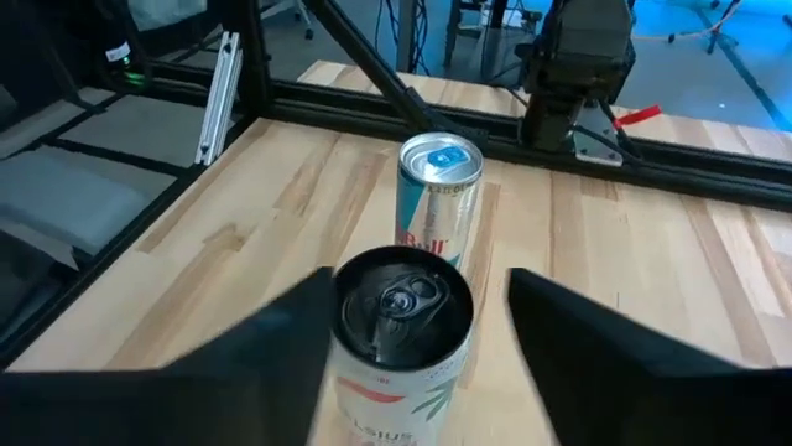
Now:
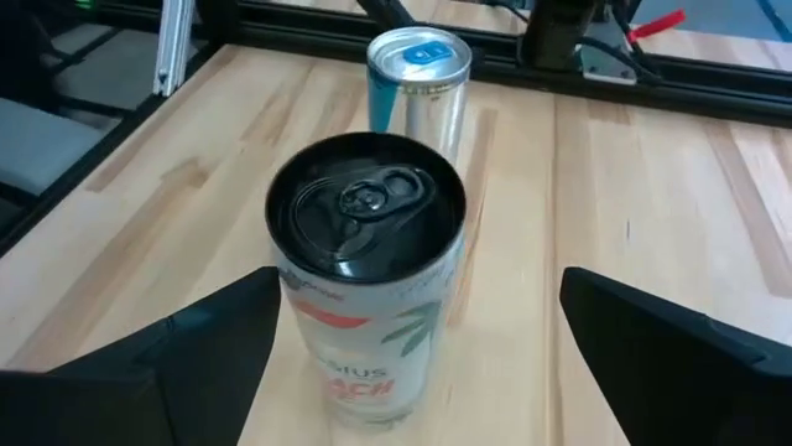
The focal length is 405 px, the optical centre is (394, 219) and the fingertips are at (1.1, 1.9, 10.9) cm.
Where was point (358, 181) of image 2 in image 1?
[393, 287]
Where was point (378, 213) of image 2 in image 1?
[409, 314]
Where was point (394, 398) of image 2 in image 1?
out of view
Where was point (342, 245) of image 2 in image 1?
[382, 339]
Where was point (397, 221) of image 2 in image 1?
[423, 320]
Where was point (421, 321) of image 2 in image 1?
[442, 394]
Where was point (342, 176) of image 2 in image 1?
[380, 280]
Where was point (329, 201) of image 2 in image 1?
[373, 303]
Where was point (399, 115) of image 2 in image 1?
[422, 208]
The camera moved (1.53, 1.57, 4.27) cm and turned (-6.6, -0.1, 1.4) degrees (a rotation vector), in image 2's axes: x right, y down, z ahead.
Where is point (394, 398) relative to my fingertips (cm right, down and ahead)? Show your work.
In image 1: out of view, so can't triangulate
Depth ≈ 15.7 cm
Right of the camera = (x - centre x) · depth / focal length = (394 - 394) · 15.7 / 405 = 0.0 cm
Down from the camera = (y - centre y) · depth / focal length = (398 - 219) · 15.7 / 405 = 6.9 cm
From the fingertips = (right, down, depth) - fingertips = (0.0, 6.9, 15.7) - (1.1, 1.9, 10.9) = (-1.1, 5.0, 4.8) cm
Would closing now pinch that exact spot? no
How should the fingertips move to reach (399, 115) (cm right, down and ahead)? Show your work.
In image 1: (422, 208)
Lens distortion: small
With the camera's turn undone = (422, 208) rotated by (6.6, 0.1, -1.4) degrees = (422, 160)
Disparity in y = 160 - 115 = 45 px
Pixels from centre = 160 - 219 = -59 px
Depth = (focal length · move down - pixels from centre · move ahead) / disparity = (405 · 1.57 - (-59) · 4.27) / 45 = (635.85 - (-251.93)) / 45 = 887.78 / 45 = 19.7 cm
Right of the camera = (x - centre x) · depth / focal length = (399 - 394) · 19.7 / 405 = 0.2 cm
Down from the camera = (y - centre y) · depth / focal length = (115 - 219) · 19.7 / 405 = -5.1 cm
From the fingertips = (right, down, depth) - fingertips = (0.2, -5.1, 19.7) - (1.1, 1.9, 10.9) = (-0.9, -7.0, 8.8) cm
Would closing now pinch that exact spot? no
